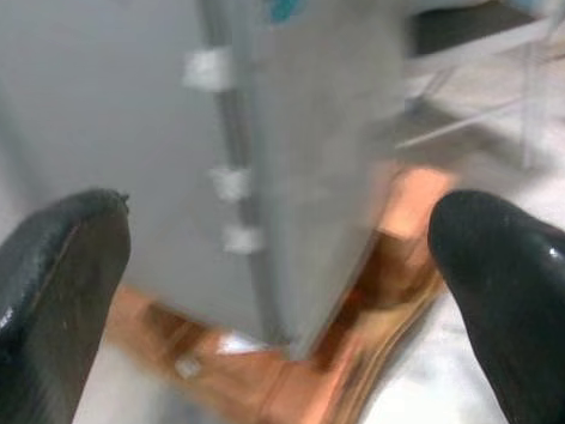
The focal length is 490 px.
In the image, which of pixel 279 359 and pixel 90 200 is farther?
pixel 279 359

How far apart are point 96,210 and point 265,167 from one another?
0.395 meters

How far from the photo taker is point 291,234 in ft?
1.824

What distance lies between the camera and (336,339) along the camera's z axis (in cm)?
89.0

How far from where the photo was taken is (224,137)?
0.457 metres

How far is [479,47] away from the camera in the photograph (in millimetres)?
1007

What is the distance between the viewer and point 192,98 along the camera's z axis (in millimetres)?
442

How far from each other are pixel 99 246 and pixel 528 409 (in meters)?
0.071

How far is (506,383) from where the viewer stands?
0.264 feet

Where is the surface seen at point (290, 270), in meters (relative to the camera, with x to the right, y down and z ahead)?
(0.008, 0.068, 0.582)

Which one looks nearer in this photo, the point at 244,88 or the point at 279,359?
the point at 244,88

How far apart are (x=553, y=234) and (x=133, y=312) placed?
2.812 feet

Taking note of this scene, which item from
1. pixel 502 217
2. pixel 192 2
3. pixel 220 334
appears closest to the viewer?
pixel 502 217

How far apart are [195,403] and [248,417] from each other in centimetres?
12.5

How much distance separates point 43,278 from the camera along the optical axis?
0.063 m

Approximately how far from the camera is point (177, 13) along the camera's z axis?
0.386 meters

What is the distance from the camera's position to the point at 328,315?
0.763 metres

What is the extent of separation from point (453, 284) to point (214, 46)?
13.49 inches

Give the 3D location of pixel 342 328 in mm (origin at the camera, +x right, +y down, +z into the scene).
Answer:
(108, 212, 907)

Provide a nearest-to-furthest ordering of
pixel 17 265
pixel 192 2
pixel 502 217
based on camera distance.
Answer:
pixel 17 265 → pixel 502 217 → pixel 192 2

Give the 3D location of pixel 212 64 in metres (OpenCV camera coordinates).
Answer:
(-0.059, -0.124, 0.404)

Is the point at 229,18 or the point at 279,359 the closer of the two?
the point at 229,18

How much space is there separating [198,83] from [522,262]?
1.264ft
